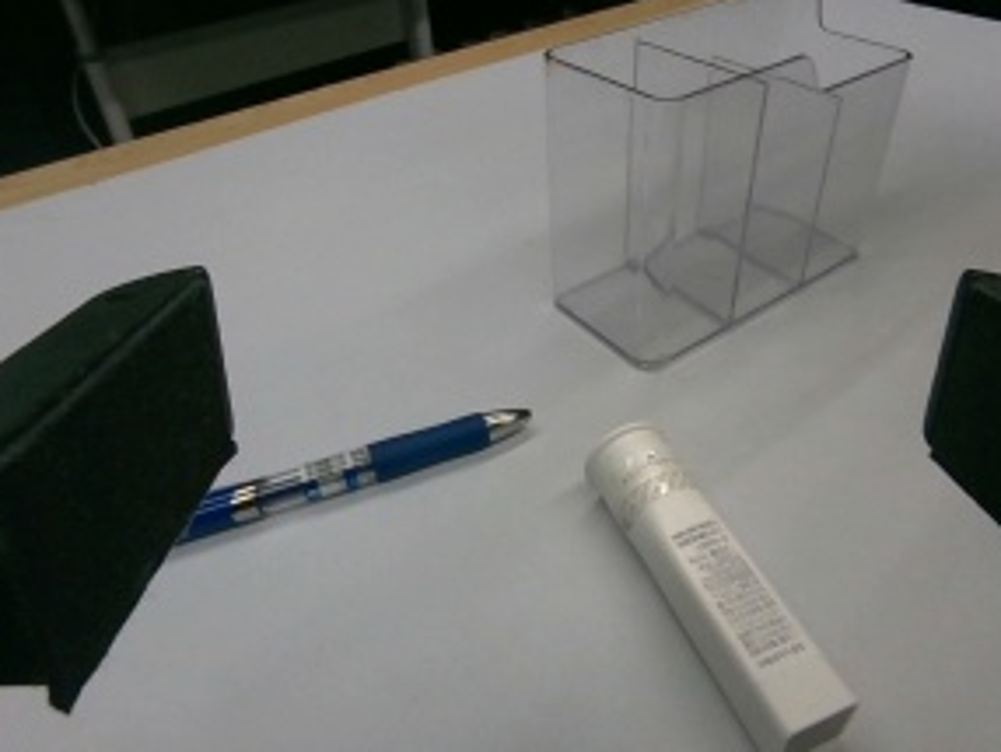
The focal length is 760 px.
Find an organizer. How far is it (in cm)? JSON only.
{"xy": [719, 106], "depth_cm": 22.5}
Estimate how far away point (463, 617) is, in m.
0.205
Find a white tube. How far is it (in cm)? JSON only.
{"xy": [775, 676], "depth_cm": 16.8}
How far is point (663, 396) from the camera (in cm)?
26.9
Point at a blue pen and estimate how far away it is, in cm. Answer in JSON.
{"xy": [246, 501], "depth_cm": 23.1}
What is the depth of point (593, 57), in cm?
26.4
